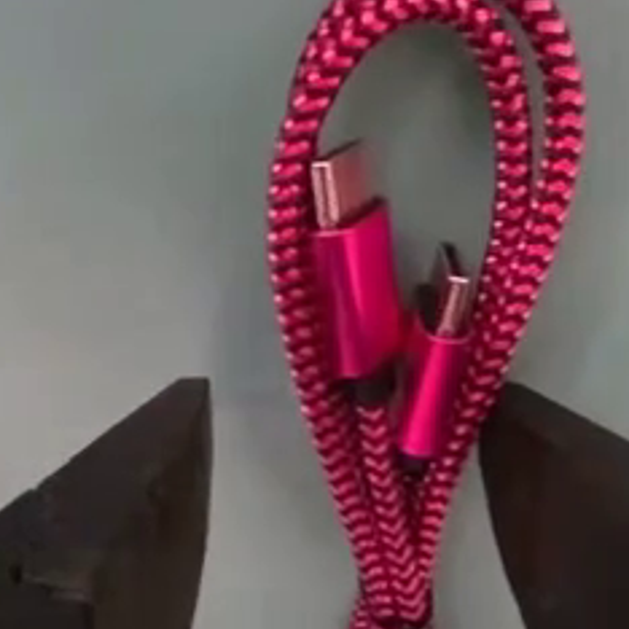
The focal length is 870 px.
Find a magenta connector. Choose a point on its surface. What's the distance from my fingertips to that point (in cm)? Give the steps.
Where the fingertips would meet: pixel (351, 417), depth ≈ 11.0 cm
Magenta connector: pixel (350, 245), depth ≈ 8.7 cm
Forward = object depth − fingertip depth = 8.7 − 11.0 = -2.3 cm
Right of the fingertips ≈ -0.2 cm
Down from the fingertips ≈ -2.1 cm
Straight-line distance = √(forward² + right² + down²) = √((-2.3)² + (-0.2)² + (-2.1)²) = 3.1 cm
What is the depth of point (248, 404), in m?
0.113
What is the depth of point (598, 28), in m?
0.087
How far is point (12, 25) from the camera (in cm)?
9.6
